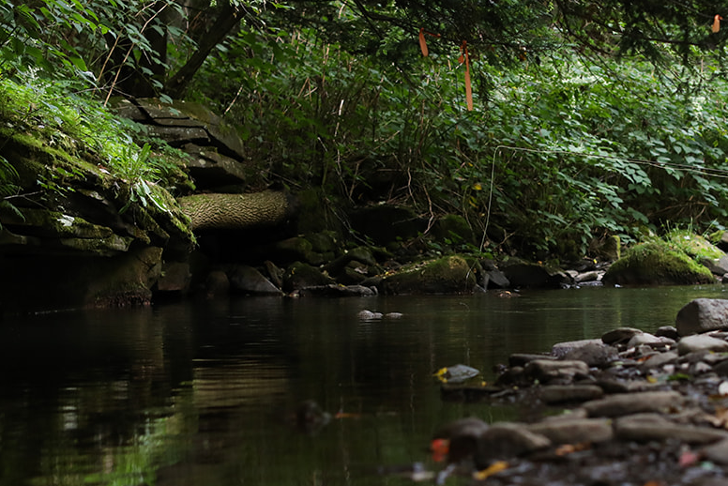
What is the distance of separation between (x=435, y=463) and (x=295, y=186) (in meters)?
10.1

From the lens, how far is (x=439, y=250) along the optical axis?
12968 mm

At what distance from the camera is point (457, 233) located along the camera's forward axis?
43.9 feet

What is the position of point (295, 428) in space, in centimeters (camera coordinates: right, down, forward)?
(-22, 62, 369)

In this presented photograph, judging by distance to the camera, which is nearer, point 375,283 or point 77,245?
point 77,245

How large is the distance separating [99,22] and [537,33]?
379 centimetres

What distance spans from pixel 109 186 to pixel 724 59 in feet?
17.2

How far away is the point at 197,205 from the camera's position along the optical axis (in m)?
11.3

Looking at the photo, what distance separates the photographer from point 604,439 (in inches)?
113

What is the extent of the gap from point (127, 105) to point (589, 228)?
6.34 metres

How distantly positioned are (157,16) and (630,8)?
6921mm

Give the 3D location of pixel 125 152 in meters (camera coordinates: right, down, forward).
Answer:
(-1.94, -0.74, 9.29)

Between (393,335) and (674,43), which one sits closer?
(674,43)

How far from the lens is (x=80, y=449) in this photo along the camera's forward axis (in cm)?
355

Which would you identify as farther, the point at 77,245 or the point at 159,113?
the point at 159,113

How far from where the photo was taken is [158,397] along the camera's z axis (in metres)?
4.61

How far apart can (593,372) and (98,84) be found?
7.34 m

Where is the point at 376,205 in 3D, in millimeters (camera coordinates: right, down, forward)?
(165, -444, 13131)

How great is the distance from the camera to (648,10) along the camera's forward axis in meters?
5.25

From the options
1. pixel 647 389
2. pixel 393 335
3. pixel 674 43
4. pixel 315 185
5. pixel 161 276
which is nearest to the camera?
pixel 647 389

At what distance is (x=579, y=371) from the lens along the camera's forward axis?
4174 mm

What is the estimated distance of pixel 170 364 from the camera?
225 inches

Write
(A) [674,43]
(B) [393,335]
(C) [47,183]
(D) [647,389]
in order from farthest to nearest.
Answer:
(C) [47,183] > (B) [393,335] > (A) [674,43] > (D) [647,389]
